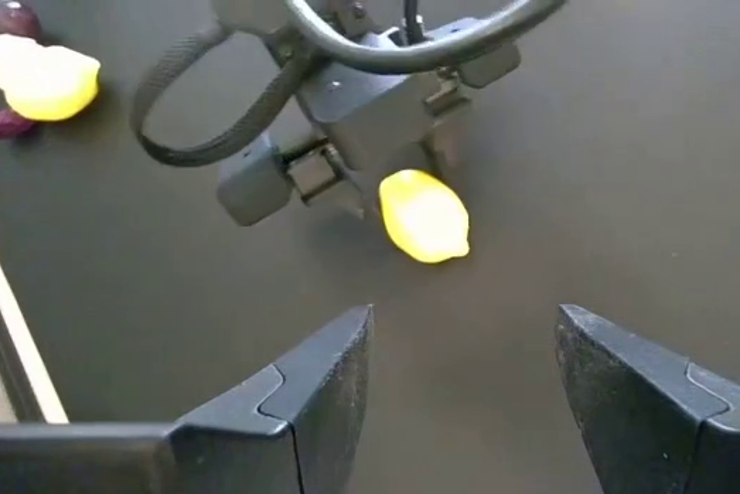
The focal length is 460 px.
> Could you tell me whether the yellow lemon @ (423, 211) would fit into a gap 3.1 cm wide? (Y/N)
N.
